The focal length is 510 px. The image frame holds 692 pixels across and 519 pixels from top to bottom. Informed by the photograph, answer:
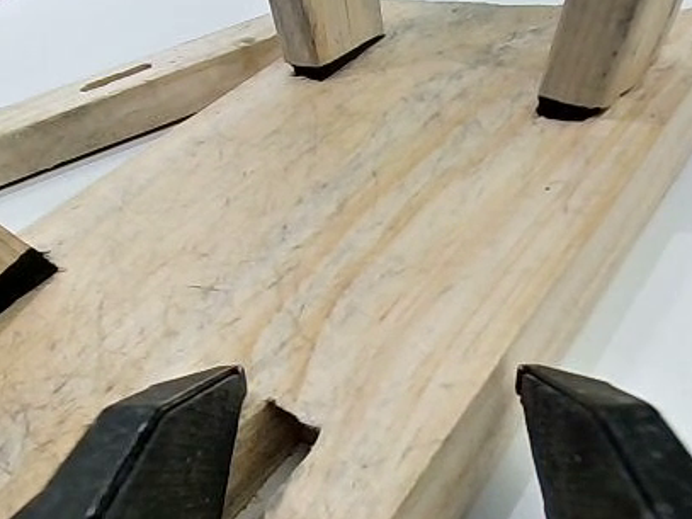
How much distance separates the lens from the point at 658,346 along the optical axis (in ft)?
0.43

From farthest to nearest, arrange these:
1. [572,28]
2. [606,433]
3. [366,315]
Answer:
[572,28], [366,315], [606,433]

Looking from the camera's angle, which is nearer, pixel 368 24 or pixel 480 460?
pixel 480 460

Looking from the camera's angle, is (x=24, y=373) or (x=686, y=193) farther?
(x=686, y=193)

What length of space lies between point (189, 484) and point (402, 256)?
0.07 m

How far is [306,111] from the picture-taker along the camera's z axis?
19.8 centimetres

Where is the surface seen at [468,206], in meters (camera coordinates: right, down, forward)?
(0.031, -0.013, 0.134)

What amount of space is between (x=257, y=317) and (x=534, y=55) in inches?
5.36

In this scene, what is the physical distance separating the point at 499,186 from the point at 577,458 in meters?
0.09

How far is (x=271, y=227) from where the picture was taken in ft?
0.48

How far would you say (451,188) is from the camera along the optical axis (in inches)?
5.59

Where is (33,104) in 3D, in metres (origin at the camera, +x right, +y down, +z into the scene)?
(-0.147, -0.071, 0.274)

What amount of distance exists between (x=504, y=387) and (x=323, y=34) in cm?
16.3

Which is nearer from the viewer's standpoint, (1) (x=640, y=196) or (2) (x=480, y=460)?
(2) (x=480, y=460)

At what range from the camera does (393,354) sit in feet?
0.34

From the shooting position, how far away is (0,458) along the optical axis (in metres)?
0.11

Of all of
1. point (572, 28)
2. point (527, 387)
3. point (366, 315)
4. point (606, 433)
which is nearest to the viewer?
point (606, 433)

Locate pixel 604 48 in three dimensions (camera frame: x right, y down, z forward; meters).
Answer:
(0.071, -0.057, 0.148)

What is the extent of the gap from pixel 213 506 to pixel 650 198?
0.14m

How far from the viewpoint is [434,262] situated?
0.399 feet

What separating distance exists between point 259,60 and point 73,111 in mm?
87

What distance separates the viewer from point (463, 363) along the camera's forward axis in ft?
0.32

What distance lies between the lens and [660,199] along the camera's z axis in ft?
0.53
